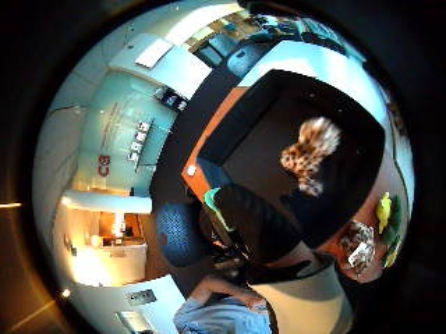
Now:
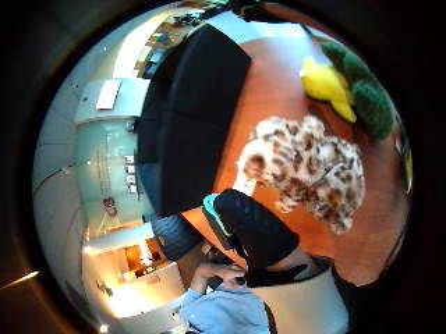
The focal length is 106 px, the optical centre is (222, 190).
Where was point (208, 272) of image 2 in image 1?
[224, 289]
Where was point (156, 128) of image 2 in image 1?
[240, 128]
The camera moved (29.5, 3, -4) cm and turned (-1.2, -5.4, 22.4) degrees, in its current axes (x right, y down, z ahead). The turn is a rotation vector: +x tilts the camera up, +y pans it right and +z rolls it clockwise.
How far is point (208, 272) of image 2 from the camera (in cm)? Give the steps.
Same point in image 1: (224, 289)
Lens distortion: too large to triangulate
Depth ≈ 42.6 cm
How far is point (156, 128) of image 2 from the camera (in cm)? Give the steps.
Same point in image 1: (240, 128)
Lens distortion: too large to triangulate
Depth ≈ 37.6 cm
